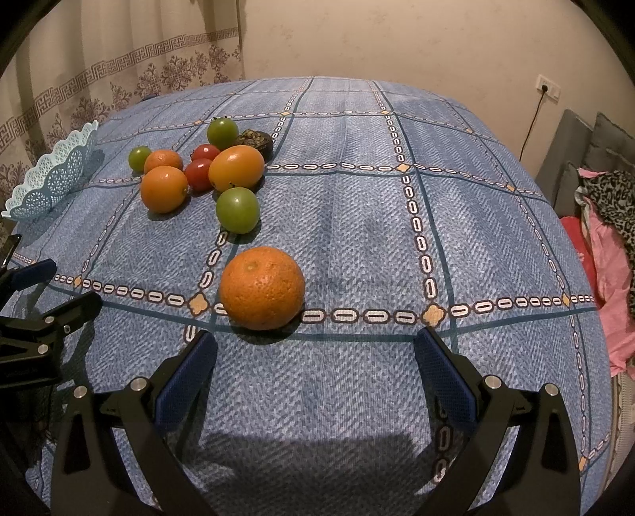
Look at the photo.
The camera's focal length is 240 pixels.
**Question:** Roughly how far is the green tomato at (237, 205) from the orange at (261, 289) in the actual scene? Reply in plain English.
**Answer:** Estimated: 64 mm.

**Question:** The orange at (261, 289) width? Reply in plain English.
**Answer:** I'd put it at 38 mm.

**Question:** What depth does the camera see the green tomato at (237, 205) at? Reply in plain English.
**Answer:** That's 136 mm.

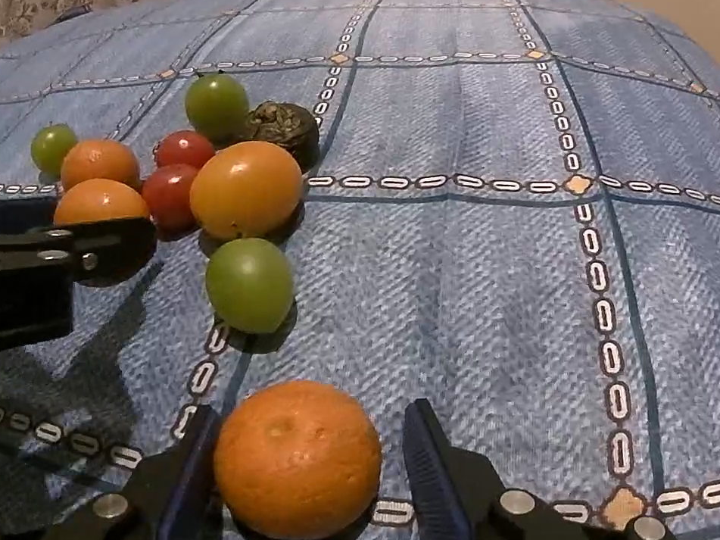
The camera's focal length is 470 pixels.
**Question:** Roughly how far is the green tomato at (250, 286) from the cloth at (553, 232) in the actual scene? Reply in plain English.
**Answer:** Estimated: 112 mm.

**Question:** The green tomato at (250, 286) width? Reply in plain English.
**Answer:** I'd put it at 27 mm.

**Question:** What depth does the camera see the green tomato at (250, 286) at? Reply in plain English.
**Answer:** That's 136 mm.

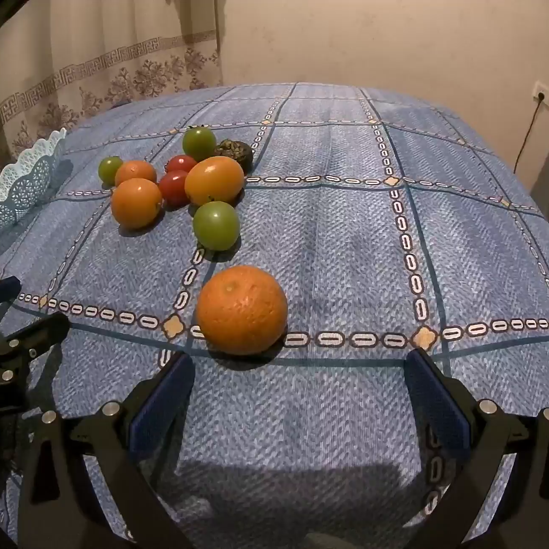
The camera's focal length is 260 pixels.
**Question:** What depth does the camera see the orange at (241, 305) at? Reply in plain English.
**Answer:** That's 96 mm.

